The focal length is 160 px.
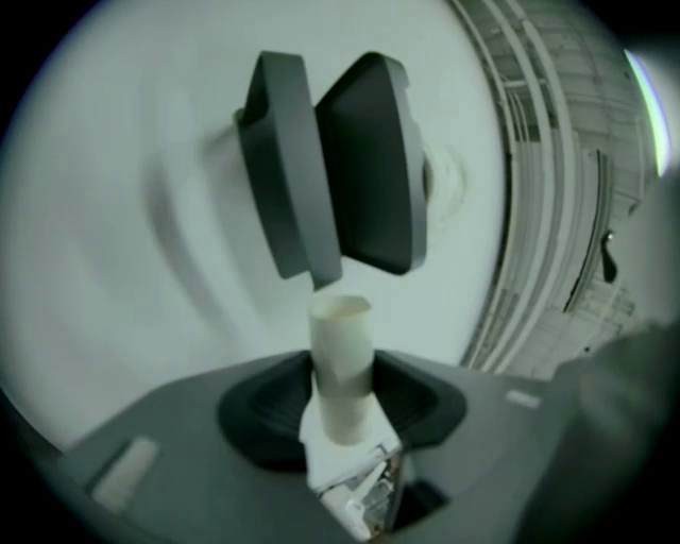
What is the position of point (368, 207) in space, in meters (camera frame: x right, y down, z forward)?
(0.020, -0.050, 0.121)

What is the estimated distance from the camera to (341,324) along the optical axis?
7.4 centimetres

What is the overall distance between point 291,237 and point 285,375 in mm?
117

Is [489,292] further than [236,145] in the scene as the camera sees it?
Yes

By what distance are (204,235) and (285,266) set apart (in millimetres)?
80

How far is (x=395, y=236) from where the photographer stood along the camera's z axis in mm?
111

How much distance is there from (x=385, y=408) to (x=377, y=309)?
19.2 centimetres

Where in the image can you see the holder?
(330,182)

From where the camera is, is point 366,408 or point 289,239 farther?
point 289,239

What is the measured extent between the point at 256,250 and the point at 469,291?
0.765 m

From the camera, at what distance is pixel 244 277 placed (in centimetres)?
14.2

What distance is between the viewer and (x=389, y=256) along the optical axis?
0.409 feet

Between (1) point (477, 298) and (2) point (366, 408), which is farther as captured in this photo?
(1) point (477, 298)

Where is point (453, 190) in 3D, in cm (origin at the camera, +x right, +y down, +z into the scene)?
(9.8, -7.1, 11.6)

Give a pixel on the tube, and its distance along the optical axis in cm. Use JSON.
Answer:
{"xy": [342, 356], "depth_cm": 7.6}

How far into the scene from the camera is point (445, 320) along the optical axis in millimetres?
494

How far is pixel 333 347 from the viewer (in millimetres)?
76

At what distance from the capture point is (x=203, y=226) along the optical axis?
0.361ft

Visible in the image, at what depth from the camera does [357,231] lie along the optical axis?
0.478ft
